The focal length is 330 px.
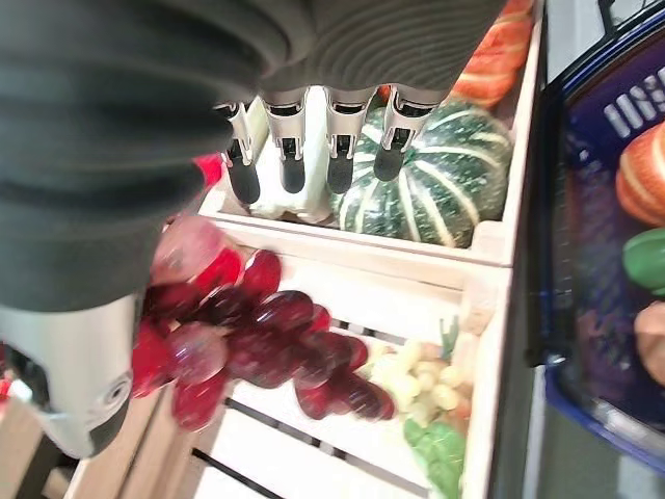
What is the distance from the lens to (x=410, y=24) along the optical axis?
0.224 feet

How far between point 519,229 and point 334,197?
0.727ft

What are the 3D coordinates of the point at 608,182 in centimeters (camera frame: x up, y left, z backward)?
(11.0, -39.6, -44.9)

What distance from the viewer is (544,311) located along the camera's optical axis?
344 mm

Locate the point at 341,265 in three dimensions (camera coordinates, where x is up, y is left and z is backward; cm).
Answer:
(-0.2, -3.9, -49.5)

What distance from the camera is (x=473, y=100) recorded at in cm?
44.6

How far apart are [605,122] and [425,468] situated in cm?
49.3

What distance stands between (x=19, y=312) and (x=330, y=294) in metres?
0.458

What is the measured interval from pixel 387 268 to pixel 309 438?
0.251 m

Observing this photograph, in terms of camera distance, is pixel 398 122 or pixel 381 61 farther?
pixel 398 122

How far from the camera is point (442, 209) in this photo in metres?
0.377

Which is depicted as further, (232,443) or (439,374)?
(232,443)

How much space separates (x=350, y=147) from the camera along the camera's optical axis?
0.162 meters

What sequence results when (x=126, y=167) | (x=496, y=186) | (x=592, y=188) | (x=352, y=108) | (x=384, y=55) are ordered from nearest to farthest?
(x=126, y=167) < (x=384, y=55) < (x=352, y=108) < (x=496, y=186) < (x=592, y=188)

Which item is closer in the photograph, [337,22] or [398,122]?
[337,22]

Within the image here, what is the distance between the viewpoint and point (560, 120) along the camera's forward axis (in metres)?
0.412

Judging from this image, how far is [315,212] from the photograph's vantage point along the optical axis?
0.455 m

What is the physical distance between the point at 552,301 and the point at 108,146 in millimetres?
411

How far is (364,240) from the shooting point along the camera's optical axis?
388 mm

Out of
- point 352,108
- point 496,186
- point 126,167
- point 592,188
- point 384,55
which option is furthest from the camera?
point 592,188

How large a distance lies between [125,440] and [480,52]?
0.629m

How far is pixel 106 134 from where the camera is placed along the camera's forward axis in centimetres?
4.8

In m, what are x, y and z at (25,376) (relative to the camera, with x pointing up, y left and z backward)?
(-0.022, 0.057, -0.066)
